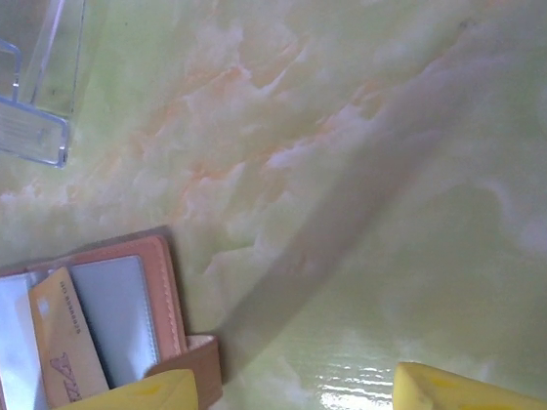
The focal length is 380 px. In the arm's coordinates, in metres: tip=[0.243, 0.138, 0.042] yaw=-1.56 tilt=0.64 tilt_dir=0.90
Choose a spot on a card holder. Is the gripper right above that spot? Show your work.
Card holder: pixel (124, 283)
Spot straight below the gripper: (343, 345)
Error right in the image ≈ -0.094 m
Error up in the image ≈ 0.014 m
Image right, in the arm's axes = (cos(yaw), sin(yaw)) = (cos(-1.56), sin(-1.56)) = (0.011, -1.000)
Image up, in the arm's axes = (-sin(yaw), cos(yaw)) = (1.000, 0.011)
Move = error right × image right + error up × image up = -0.094 × (0.011, -1.000) + 0.014 × (1.000, 0.011) = (0.013, 0.094) m
Target = tip + move = (0.243, 0.138) + (0.013, 0.094) = (0.256, 0.232) m
Distance to move = √(0.013² + 0.094²) = 0.095 m
Lined up (within 0.02 m)? 0.095 ≥ 0.02, so no
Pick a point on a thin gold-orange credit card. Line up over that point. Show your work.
Thin gold-orange credit card: pixel (72, 373)
Spot straight below the gripper: (343, 345)
Error right in the image ≈ -0.129 m
Error up in the image ≈ -0.030 m
Image right, in the arm's axes = (cos(yaw), sin(yaw)) = (cos(-1.56), sin(-1.56)) = (0.011, -1.000)
Image up, in the arm's axes = (-sin(yaw), cos(yaw)) = (1.000, 0.011)
Move = error right × image right + error up × image up = -0.129 × (0.011, -1.000) + (-0.030) × (1.000, 0.011) = (-0.031, 0.129) m
Target = tip + move = (0.243, 0.138) + (-0.031, 0.129) = (0.212, 0.267) m
Distance to move = √((-0.031)² + 0.129²) = 0.133 m
Already lined up (within 0.02 m)? 0.133 ≥ 0.02, so no
